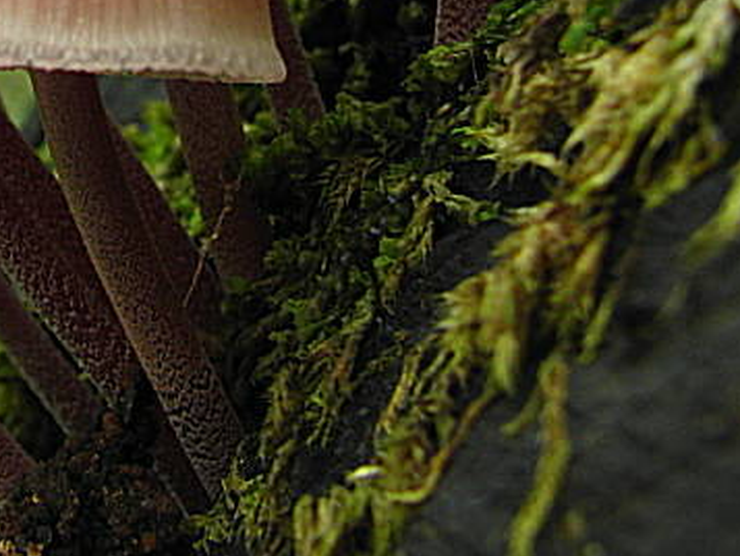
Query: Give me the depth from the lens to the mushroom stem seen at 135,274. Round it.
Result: about 0.11 meters
